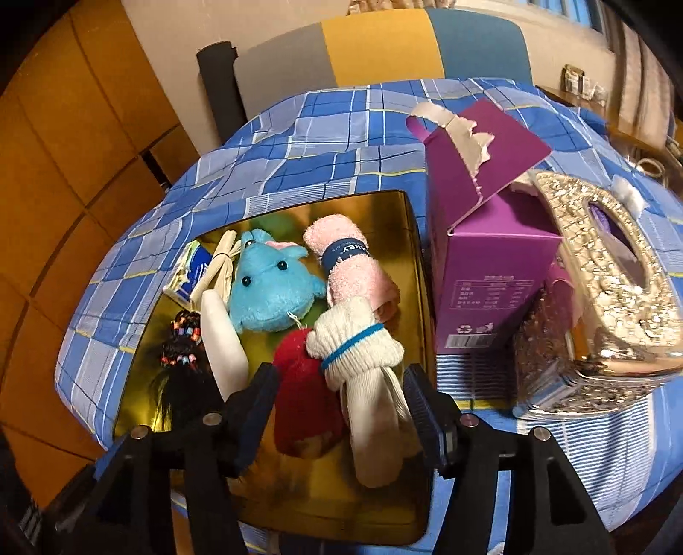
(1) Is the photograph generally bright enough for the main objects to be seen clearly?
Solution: Yes, it is adequately lit.
(2) What's the distance from my viewpoint to pixel [296, 91] in inches? Round it.
Solution: 28 inches from the camera.
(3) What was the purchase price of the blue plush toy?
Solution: The photo cannot show that.
(4) Which is farther away in this picture, the purple carton near [483, 265] or the point near [316, 495]?
Solution: It's the point near [316, 495].
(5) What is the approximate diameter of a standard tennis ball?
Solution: A standard tennis ball is approximately 6.7 centimetres in diameter.
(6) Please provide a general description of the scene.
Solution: A shiny gold tray holding a blue plush toy, rolled towels and several other small items rests on a blue checked cloth. Beside it stand an opened purple carton and an ornate metallic box. Dark gripper jaws extend into view from the bottom, and a chair back with a yellow panel is visible behind the table.
